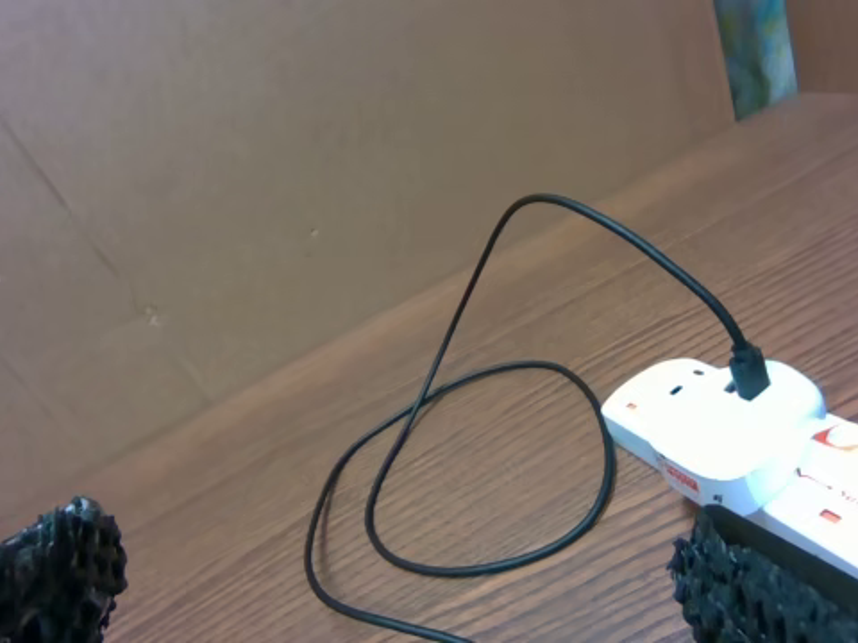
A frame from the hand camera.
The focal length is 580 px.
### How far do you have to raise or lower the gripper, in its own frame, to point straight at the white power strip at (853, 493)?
8.7 centimetres down

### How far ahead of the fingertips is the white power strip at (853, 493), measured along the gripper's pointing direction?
10.9 centimetres

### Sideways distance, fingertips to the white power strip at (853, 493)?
17.6 centimetres right

